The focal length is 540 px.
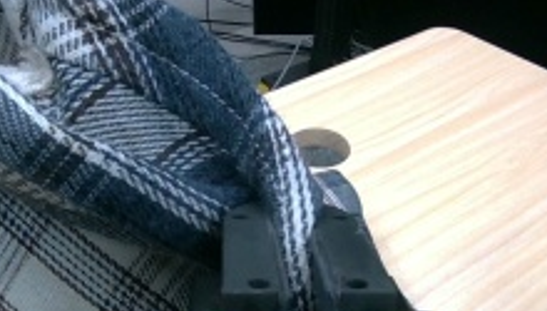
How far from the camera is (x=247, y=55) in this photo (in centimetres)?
192.7

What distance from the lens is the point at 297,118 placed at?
0.46 metres

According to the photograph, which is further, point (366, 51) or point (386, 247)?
point (366, 51)

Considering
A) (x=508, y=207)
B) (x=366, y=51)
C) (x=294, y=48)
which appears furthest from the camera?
(x=294, y=48)

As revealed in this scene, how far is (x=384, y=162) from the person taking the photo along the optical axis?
413 millimetres

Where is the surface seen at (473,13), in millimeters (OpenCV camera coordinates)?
(467, -329, 1329)

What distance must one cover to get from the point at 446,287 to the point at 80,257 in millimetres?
262

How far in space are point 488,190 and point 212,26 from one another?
70.80 inches

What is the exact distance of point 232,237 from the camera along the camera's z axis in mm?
90

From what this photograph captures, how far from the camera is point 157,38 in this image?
0.11 metres

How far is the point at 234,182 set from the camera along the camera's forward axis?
10.8 centimetres

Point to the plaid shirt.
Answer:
[26, 195]

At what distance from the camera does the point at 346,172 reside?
1.319 ft

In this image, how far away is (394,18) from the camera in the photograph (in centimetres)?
153.5

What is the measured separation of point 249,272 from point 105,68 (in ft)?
0.17

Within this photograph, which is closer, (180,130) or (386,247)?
(180,130)

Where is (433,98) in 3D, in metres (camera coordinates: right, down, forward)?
(0.139, -0.049, 0.486)

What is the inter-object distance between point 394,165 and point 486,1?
3.358 feet
